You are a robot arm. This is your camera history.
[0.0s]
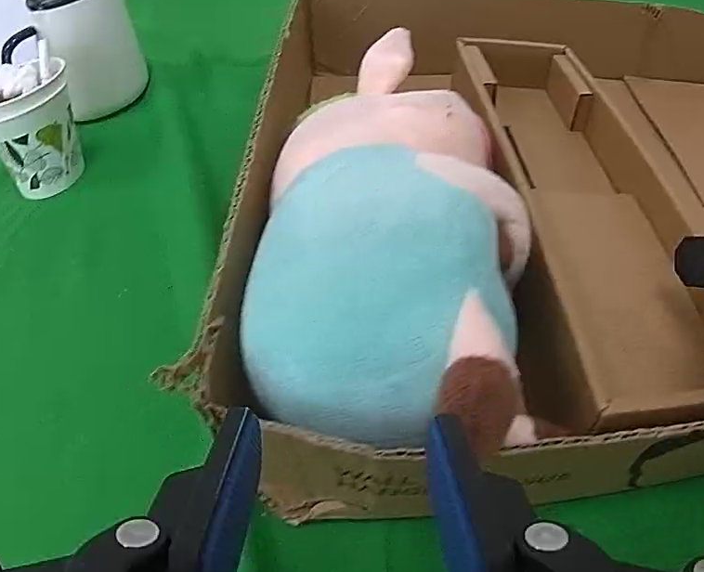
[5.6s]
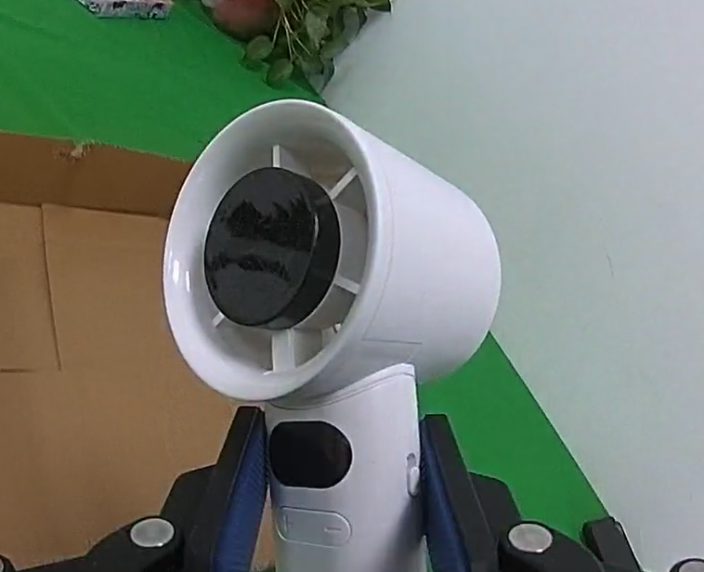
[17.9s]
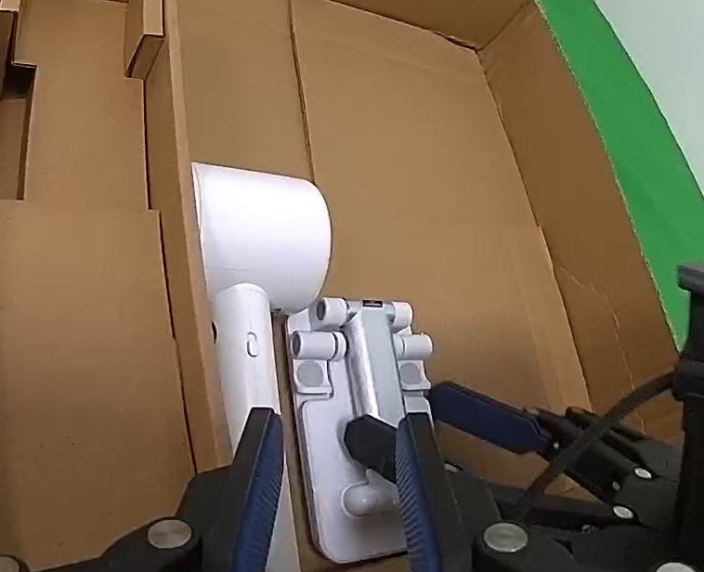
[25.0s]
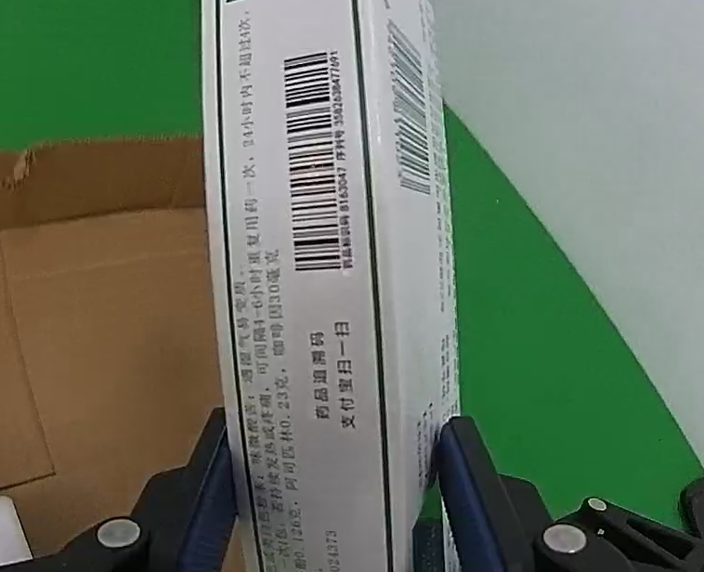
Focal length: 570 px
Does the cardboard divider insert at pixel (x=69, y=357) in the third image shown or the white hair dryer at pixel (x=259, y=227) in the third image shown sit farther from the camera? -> The white hair dryer, it's more distant.
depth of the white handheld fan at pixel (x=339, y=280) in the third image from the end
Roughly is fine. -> Maybe 10 cm.
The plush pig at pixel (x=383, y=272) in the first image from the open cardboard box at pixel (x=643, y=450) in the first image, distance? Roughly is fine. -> Looks like 10 cm.
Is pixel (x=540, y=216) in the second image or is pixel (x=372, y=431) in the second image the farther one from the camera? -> It would be pixel (x=540, y=216) in the second image.
